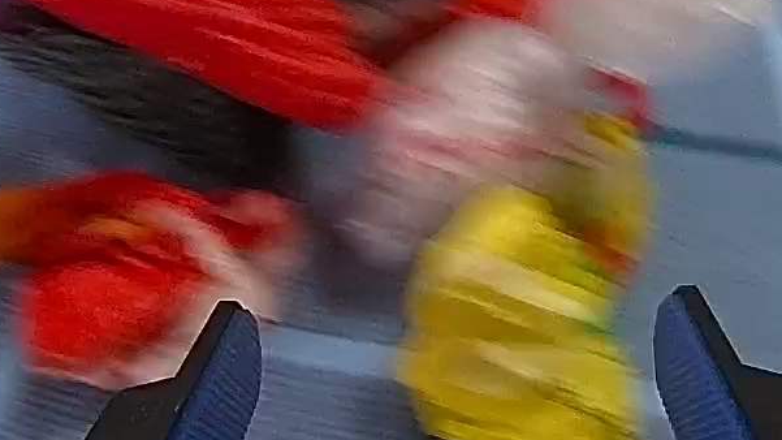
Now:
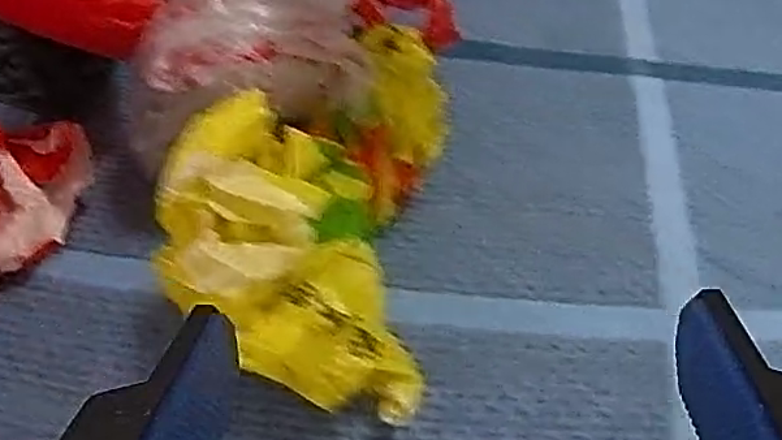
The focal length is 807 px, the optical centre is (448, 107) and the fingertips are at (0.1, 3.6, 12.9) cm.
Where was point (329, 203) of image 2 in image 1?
[585, 302]
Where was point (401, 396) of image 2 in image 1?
out of view
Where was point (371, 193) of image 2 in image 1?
[596, 285]
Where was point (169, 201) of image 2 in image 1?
[425, 295]
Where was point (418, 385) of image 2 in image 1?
out of view
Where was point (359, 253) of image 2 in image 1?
[608, 351]
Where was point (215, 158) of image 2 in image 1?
[482, 256]
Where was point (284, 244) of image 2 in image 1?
[547, 343]
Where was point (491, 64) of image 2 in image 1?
[676, 150]
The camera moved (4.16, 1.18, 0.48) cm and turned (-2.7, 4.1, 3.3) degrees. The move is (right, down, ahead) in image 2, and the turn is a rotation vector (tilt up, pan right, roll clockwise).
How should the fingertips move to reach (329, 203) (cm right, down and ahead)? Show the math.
In image 1: (585, 302)
Lens distortion: small
Corrected for the turn = (585, 302) rotated by (2.7, -4.1, -3.3) degrees = (535, 254)
Disparity in x = 535 − 329 = 206 px
Pixels from centre = 535 − 448 = 87 px
Depth = (focal length × move right − pixels from centre × move ahead) / disparity = (807 × 4.16 − 87 × 0.48) / 206 = (3357.12 − 41.76) / 206 = 3315.36 / 206 = 16.1 cm
Right of the camera = (x − centre x) × depth / focal length = (329 − 448) × 16.1 / 807 = -2.4 cm
Down from the camera = (y − centre y) × depth / focal length = (203 − 107) × 16.1 / 807 = 1.9 cm
From the fingertips = (right, down, depth) − fingertips = (-2.4, 1.9, 16.1) − (0.1, 3.6, 12.9) = (-2.5, -1.7, 3.2) cm
Between the fingers? no
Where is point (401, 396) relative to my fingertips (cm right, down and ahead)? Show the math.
In image 1: out of view, so can't triangulate
Depth ≈ 15.0 cm
Right of the camera ≈ -0.9 cm
Down from the camera ≈ 5.6 cm
From the fingertips = (right, down, depth) − fingertips = (-0.9, 5.6, 15.0) − (0.1, 3.6, 12.9) = (-1.0, 2.0, 2.1) cm
Between the fingers? no
